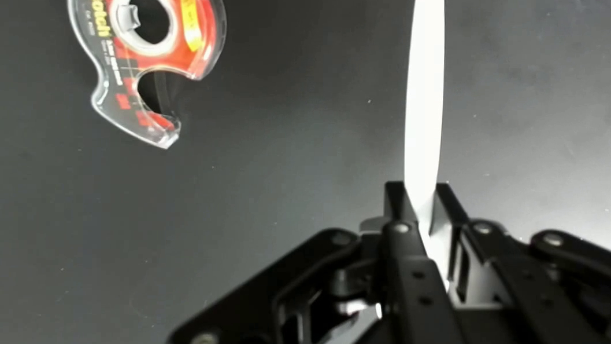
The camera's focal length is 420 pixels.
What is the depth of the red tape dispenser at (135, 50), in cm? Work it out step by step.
Actual span ≈ 6.0 cm
Edge pixels: (85, 50), (221, 50)
Span in the image = 221 - 85 = 136 px
Distance from the camera = focal length * actual span / span in the image = 420 * 6.0 / 136 = 18.5 cm
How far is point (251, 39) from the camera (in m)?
0.207
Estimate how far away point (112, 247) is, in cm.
25.9
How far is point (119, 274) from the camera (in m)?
0.268
